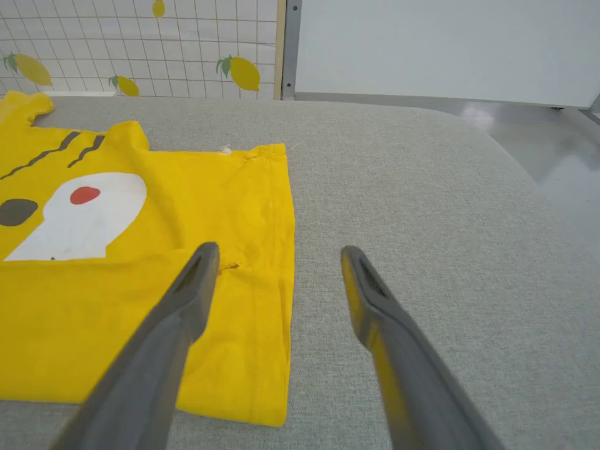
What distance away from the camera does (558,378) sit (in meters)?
0.206

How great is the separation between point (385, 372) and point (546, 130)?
1504 millimetres

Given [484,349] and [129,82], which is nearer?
[484,349]

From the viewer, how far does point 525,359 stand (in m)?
0.211

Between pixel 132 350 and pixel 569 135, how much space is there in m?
1.586

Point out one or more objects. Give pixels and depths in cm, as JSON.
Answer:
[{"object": "garment", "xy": [56, 249], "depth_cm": 20.2}]

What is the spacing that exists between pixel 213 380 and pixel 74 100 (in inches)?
15.74

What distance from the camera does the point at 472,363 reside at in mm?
204

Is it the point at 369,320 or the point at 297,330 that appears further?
the point at 297,330

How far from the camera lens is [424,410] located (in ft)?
0.200

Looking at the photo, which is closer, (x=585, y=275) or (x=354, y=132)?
(x=585, y=275)

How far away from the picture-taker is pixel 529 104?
1191 millimetres

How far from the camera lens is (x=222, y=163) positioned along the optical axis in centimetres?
28.7

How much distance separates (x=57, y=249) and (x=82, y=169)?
0.094 meters

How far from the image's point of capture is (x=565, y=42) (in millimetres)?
1026

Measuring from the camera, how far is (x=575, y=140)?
3.897 feet

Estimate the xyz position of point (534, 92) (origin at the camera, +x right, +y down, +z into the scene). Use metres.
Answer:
(0.832, -0.473, 1.152)

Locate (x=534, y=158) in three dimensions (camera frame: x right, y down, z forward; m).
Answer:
(0.774, -0.220, 1.082)
